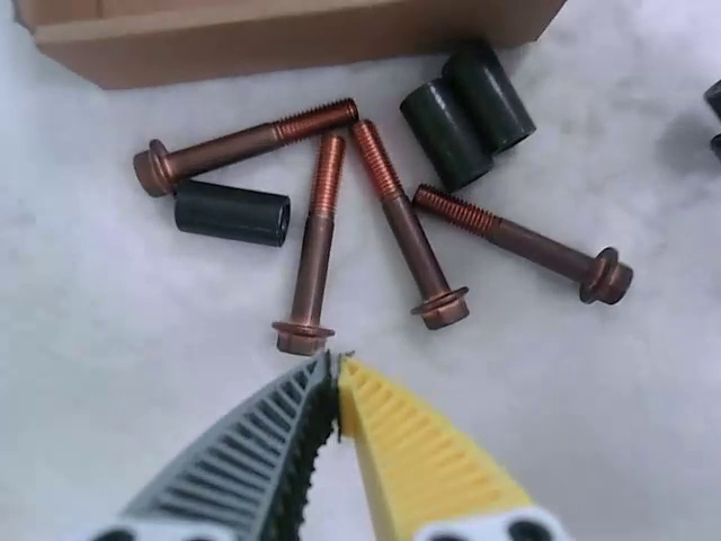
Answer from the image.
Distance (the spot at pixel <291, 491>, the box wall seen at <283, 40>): 13.0 centimetres
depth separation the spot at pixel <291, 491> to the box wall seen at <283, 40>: 6.9 centimetres
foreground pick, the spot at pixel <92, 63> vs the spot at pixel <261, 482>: The spot at pixel <261, 482>
